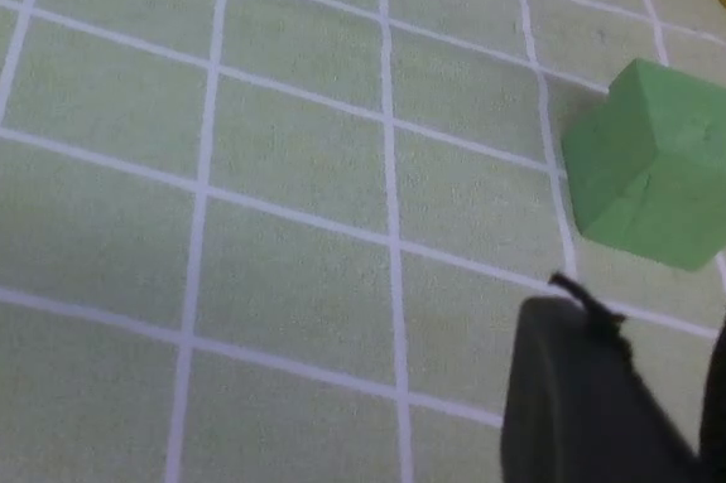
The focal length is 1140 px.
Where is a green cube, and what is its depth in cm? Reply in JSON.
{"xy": [669, 162], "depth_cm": 27.1}
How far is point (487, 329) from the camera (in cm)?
26.0
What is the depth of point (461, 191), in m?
0.287
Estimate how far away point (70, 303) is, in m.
0.226
